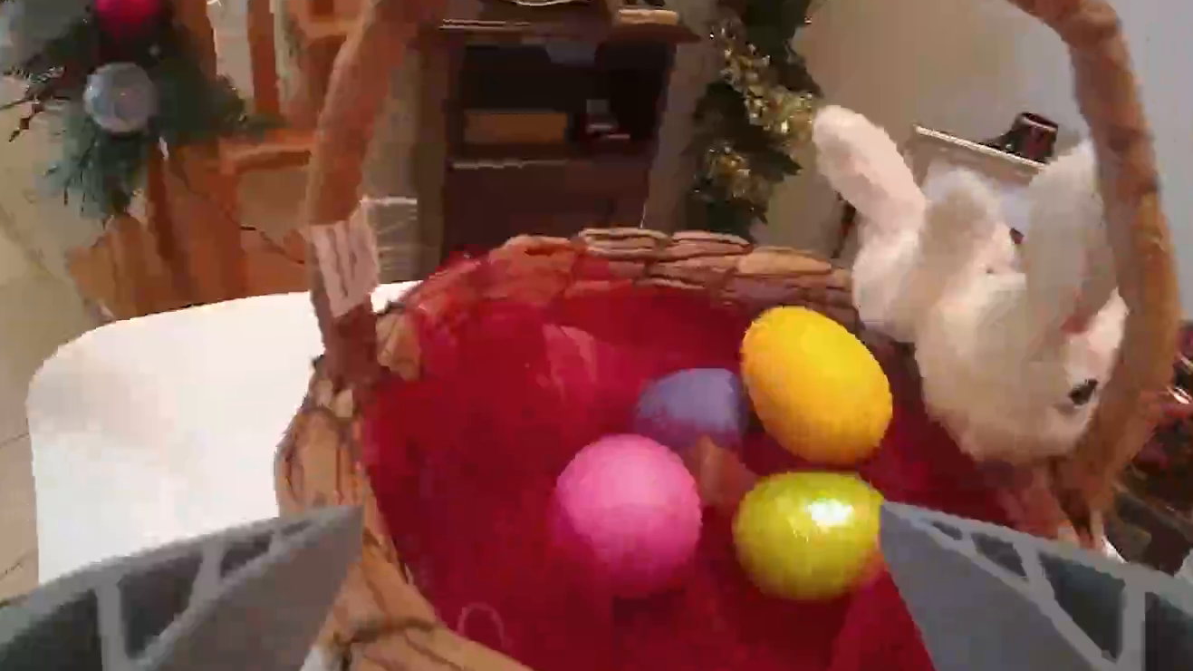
Treated as a south-up map, would the white plush bunny lie to the north of the pink egg at x=625, y=502?
(a) no (b) yes
(a) no

In a swap of the yellow easter egg at x=819, y=390 and the white plush bunny, is the yellow easter egg at x=819, y=390's trip across the image toward the right or left?
(a) left (b) right
(b) right

Which way should the gripper drift, right or left, to steer clear of the white plush bunny?
(a) left (b) right
(a) left

In pixel coordinates with the origin at the top-left and y increasing downward, which has the smaller y value: the white plush bunny or the pink egg at x=625, y=502?
(a) the white plush bunny (b) the pink egg
(a) the white plush bunny

If you packed items into a bag while scanning the picture left to right, would the pink egg at x=625, y=502 go in after the yellow easter egg at x=819, y=390?
(a) yes (b) no
(b) no

